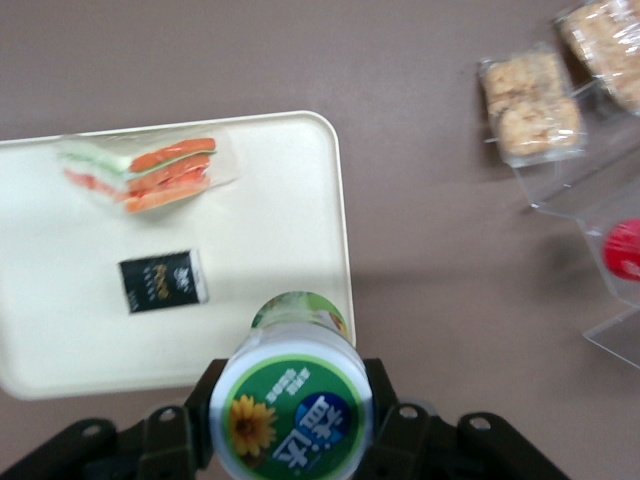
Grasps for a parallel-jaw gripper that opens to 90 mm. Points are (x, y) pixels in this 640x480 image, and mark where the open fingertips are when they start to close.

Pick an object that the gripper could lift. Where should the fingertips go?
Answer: [[165, 319], [166, 237]]

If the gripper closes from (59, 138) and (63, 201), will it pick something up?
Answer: No

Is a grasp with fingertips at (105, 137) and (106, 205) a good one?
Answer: Yes

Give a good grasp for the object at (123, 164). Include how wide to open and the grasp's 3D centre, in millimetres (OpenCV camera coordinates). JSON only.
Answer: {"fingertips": [[116, 131], [132, 224]], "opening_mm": 77, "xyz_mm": [-164, -51, 313]}

